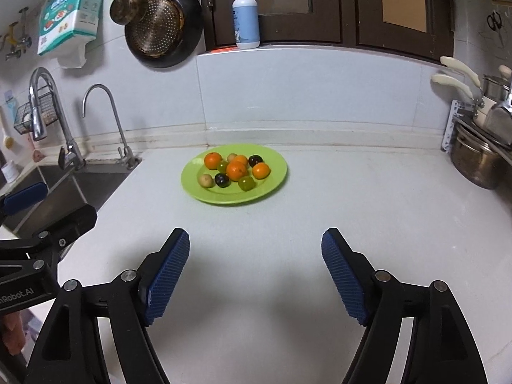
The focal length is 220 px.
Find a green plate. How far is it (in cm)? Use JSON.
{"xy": [225, 196], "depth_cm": 39.4}
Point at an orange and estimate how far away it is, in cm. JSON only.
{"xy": [213, 159], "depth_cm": 47.4}
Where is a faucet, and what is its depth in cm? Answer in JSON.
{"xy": [73, 155], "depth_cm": 56.8}
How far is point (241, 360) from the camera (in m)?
0.17
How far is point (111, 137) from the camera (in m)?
0.64
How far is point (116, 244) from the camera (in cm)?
31.3
